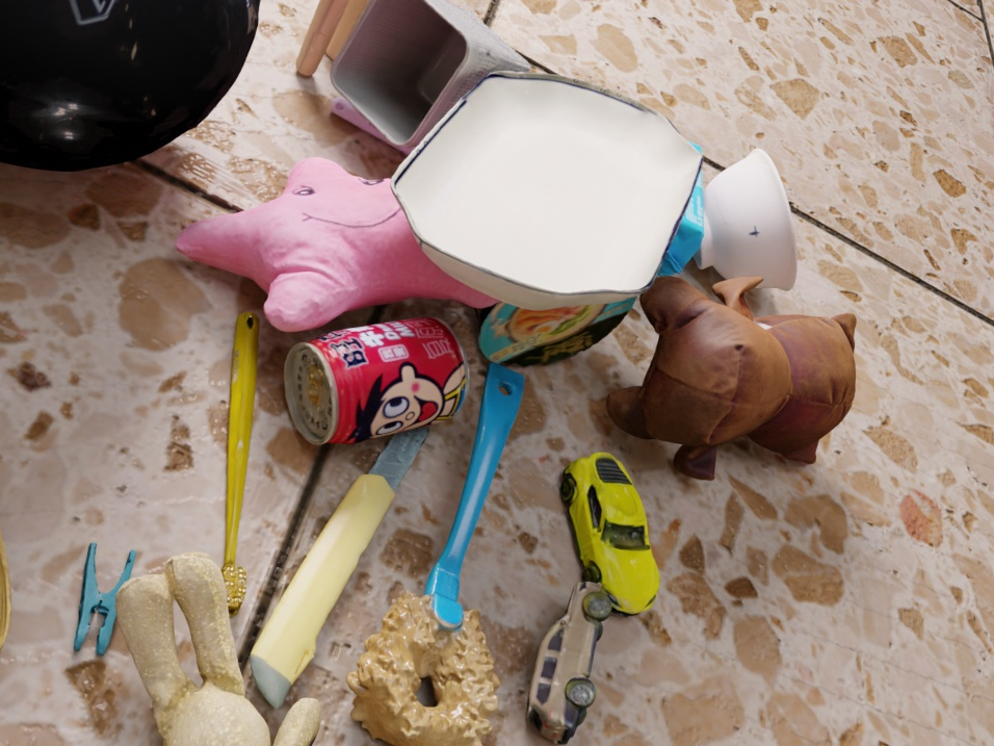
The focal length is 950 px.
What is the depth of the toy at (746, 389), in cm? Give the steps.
Endpoints: (606, 397), (855, 395)
Real size ≈ 17.5 cm
Apparent size = √((855 − 606)² + (397 − 395)²) = 249 px
Depth = focal length × real size ÷ apparent size = 950 × 17.5 ÷ 249 = 66.8 cm
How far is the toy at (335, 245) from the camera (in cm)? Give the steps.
Endpoints: (176, 241), (494, 302)
Real size ≈ 20.7 cm
Apparent size = √((494 − 176)² + (302 − 241)²) = 324 px
Depth = focal length × real size ÷ apparent size = 950 × 20.7 ÷ 324 = 60.7 cm
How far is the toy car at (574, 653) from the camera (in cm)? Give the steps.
Endpoints: (583, 582), (552, 742)
Real size ≈ 9.1 cm
Apparent size = √((583 − 552)² + (742 − 582)²) = 163 px
Depth = focal length × real size ÷ apparent size = 950 × 9.1 ÷ 163 = 53.0 cm
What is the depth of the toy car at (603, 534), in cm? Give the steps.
Endpoints: (589, 455), (632, 614)
Real size ≈ 10.4 cm
Apparent size = √((632 − 589)² + (614 − 455)²) = 165 px
Depth = focal length × real size ÷ apparent size = 950 × 10.4 ÷ 165 = 59.9 cm
